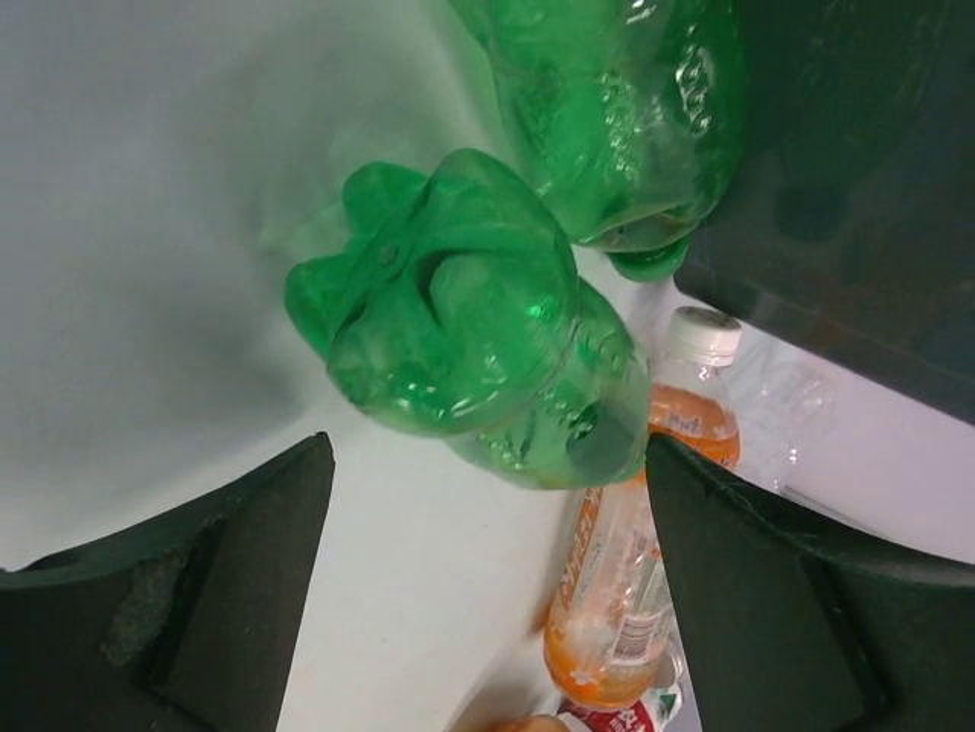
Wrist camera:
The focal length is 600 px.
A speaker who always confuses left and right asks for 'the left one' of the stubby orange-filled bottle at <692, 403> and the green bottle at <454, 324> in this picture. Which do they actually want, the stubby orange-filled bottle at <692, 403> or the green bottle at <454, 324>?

The stubby orange-filled bottle.

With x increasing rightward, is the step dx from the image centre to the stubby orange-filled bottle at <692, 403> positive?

Yes.

